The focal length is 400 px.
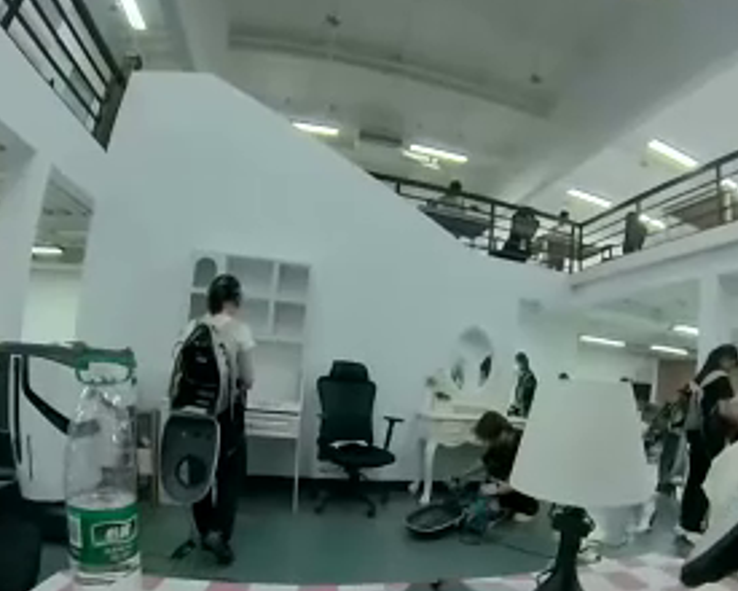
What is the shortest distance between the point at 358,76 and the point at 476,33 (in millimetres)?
2156

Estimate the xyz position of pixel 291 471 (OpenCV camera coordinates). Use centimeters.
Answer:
(-70.2, 147.5, 327.3)

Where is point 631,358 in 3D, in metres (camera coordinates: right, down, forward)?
(5.204, 1.093, 6.992)

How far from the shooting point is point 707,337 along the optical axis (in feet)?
10.425

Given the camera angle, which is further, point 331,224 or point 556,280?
point 556,280

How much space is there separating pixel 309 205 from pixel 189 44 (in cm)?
331.5

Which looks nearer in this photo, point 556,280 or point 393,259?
point 393,259

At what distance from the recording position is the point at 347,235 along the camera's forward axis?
11.990 feet

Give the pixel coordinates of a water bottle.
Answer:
[97,511]

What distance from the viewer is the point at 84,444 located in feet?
1.350

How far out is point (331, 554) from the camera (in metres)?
2.077

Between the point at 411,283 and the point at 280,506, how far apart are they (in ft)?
7.230

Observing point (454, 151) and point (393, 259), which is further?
point (454, 151)

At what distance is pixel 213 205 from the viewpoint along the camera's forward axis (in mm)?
3487

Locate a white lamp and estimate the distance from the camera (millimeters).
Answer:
[578, 466], 453 millimeters

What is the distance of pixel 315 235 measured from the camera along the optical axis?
3592mm

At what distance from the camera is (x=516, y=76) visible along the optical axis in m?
6.124

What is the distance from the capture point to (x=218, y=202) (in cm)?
349.8

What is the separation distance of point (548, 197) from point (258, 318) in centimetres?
753.2
